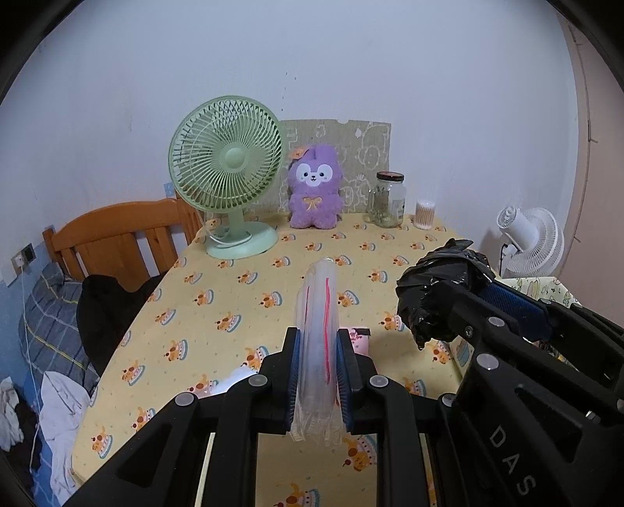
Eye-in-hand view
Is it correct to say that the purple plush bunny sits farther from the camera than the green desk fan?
Yes
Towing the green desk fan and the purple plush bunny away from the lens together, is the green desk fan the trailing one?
Yes
